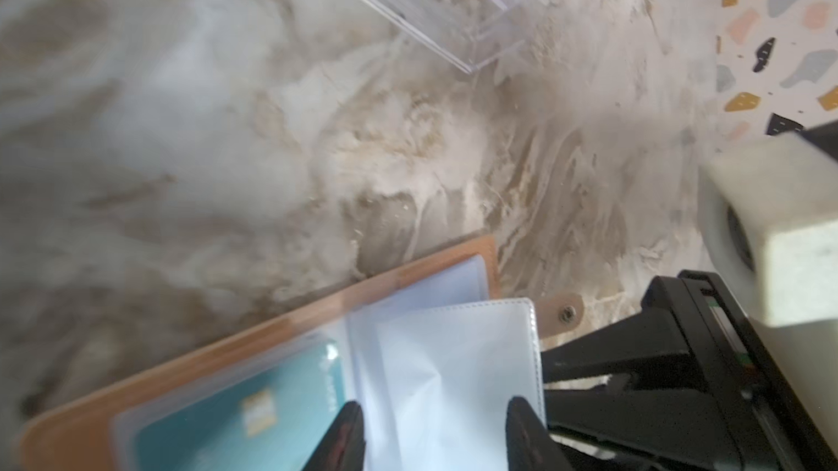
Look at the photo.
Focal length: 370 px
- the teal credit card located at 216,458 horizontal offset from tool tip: 2 in to the left
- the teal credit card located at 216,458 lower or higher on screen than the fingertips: lower
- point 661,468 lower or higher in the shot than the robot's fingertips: lower
